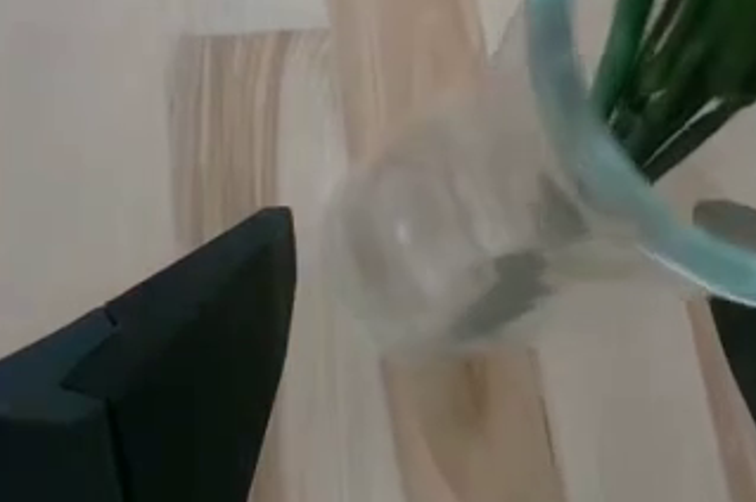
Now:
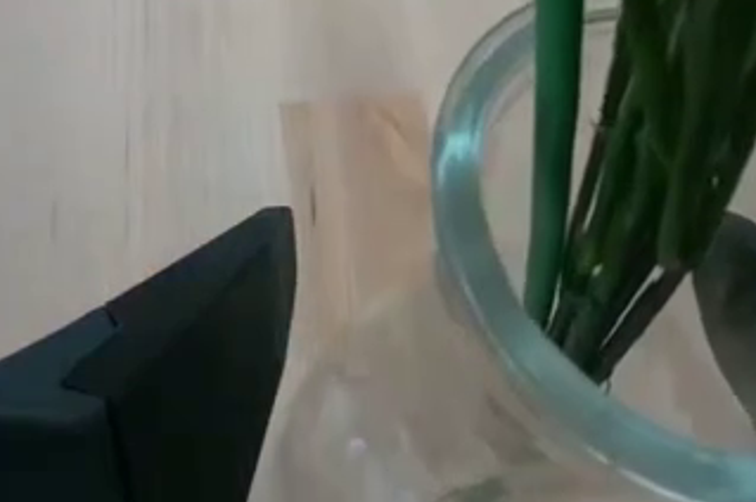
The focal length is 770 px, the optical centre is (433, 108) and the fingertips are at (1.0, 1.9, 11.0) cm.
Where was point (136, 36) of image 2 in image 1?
out of view
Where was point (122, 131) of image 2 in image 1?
out of view
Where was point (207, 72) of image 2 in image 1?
out of view
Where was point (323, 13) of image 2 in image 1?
out of view
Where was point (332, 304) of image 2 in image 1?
[360, 67]
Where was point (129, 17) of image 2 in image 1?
out of view
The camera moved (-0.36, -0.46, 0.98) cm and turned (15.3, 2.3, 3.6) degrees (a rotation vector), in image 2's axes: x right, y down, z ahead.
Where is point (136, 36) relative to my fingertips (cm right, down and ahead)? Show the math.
Same point in image 1: out of view, so can't triangulate
Depth ≈ 25.1 cm
Right of the camera = (x - centre x) · depth / focal length = (136 - 433) · 25.1 / 770 = -9.7 cm
Down from the camera = (y - centre y) · depth / focal length = (36 - 108) · 25.1 / 770 = -2.3 cm
Offset = (right, down, depth) - fingertips = (-9.7, -2.3, 25.1) - (1.0, 1.9, 11.0) = (-10.7, -4.2, 14.1) cm
Between the fingers? no
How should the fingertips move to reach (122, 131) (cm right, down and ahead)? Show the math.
Same point in image 1: out of view, so can't triangulate
Depth ≈ 22.9 cm
Right of the camera = (x - centre x) · depth / focal length = (122 - 433) · 22.9 / 770 = -9.2 cm
Down from the camera = (y - centre y) · depth / focal length = (131 - 108) · 22.9 / 770 = 0.7 cm
Offset = (right, down, depth) - fingertips = (-9.2, 0.7, 22.9) - (1.0, 1.9, 11.0) = (-10.2, -1.2, 11.9) cm
Between the fingers? no
